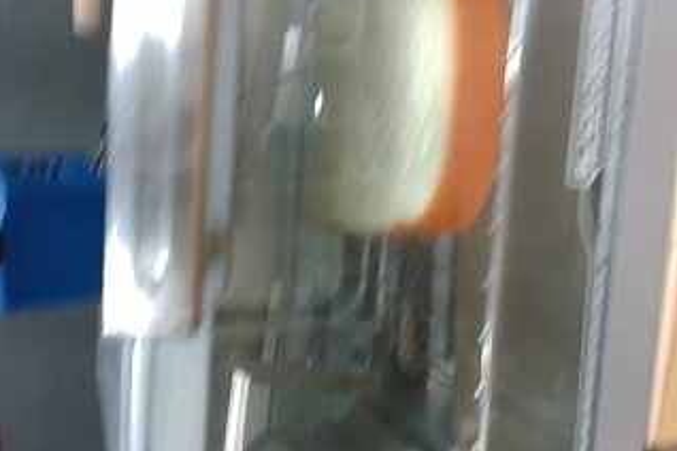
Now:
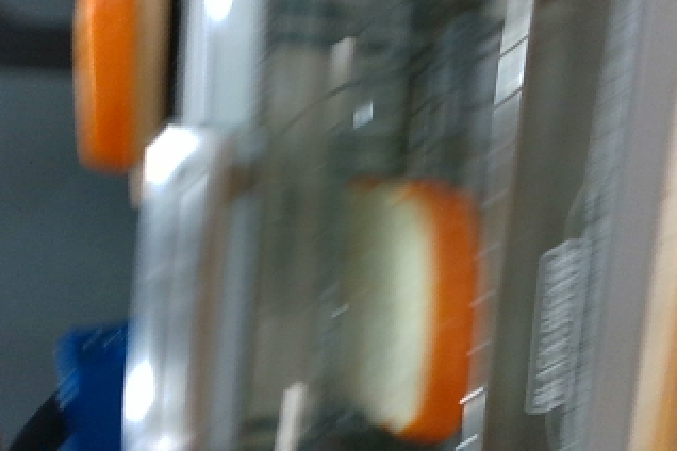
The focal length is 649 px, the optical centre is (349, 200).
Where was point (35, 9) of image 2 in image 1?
out of view
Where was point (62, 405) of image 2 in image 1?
out of view
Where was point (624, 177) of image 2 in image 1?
out of view
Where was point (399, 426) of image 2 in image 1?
[415, 213]
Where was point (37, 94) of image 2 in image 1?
out of view
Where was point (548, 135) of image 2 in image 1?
out of view
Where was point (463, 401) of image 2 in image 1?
[493, 171]
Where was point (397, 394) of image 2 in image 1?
[411, 177]
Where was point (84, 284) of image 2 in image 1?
hidden
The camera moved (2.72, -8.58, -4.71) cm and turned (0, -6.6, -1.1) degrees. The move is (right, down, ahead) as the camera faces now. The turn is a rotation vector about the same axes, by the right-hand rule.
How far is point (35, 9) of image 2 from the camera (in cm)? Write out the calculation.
Same point in image 1: out of view, so can't triangulate
Estimated depth: about 54.5 cm
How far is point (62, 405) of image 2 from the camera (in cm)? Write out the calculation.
Same point in image 1: out of view, so can't triangulate
Estimated depth: about 29.7 cm
